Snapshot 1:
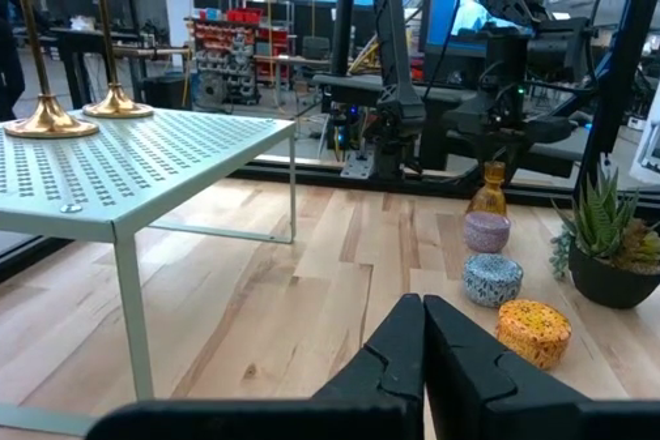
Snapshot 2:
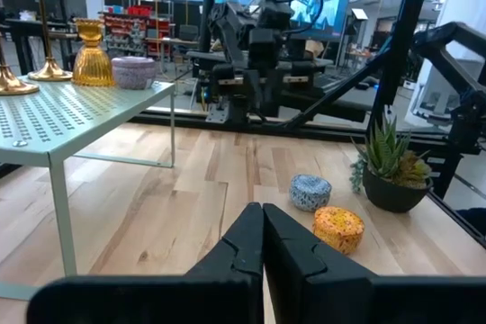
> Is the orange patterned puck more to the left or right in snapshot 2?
right
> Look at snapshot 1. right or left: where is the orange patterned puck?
right
